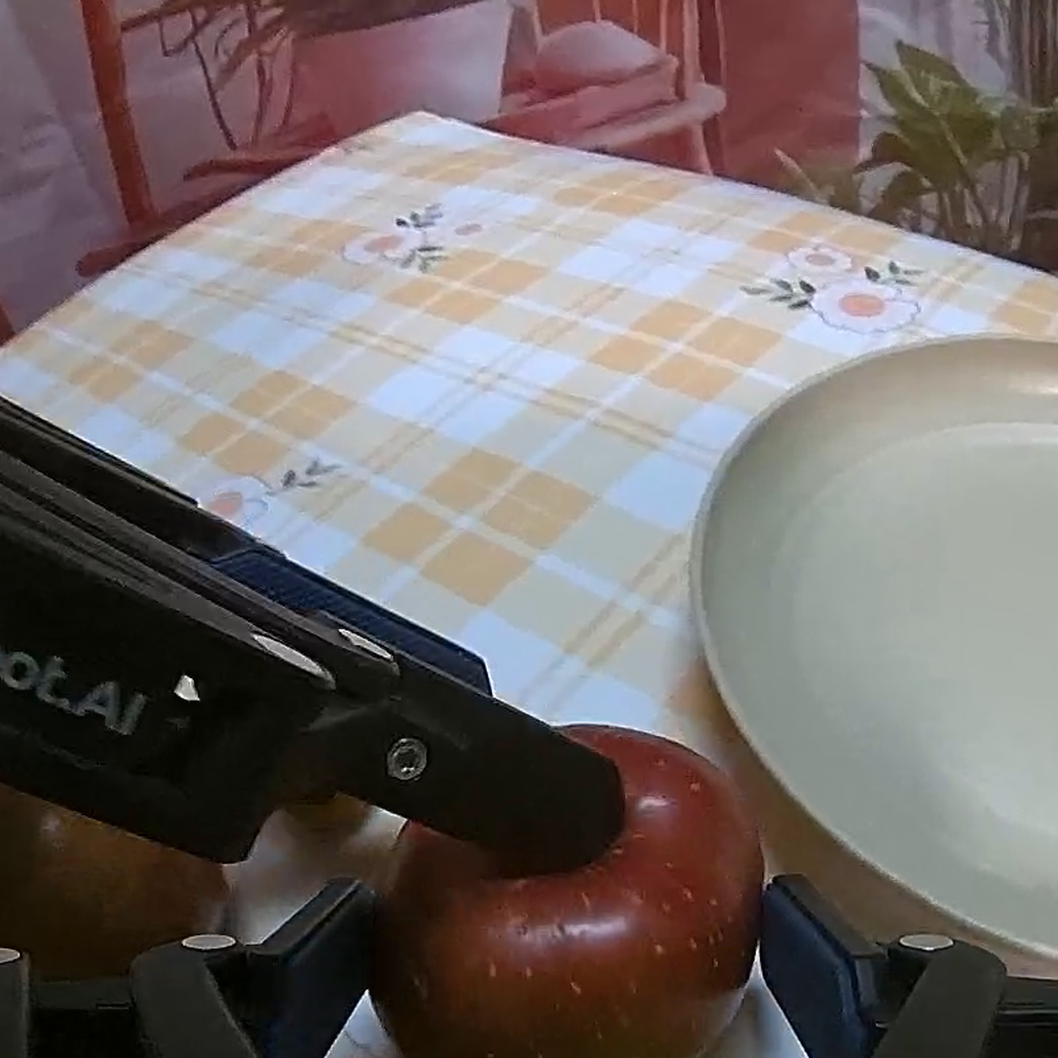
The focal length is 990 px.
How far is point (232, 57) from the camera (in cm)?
51.5
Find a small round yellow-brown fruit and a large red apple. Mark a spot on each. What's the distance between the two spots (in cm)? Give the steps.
Small round yellow-brown fruit: pixel (52, 883), depth ≈ 15.3 cm
Large red apple: pixel (542, 996), depth ≈ 11.7 cm
Gap in the image plane ≈ 8.7 cm
Depth gap = 15.3 - 11.7 = 3.6 cm
Distance = √(gap in the image plane² + depth gap²) = √(8.7² + 3.6²) = 9.4 cm
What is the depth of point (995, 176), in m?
0.70
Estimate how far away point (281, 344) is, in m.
0.36
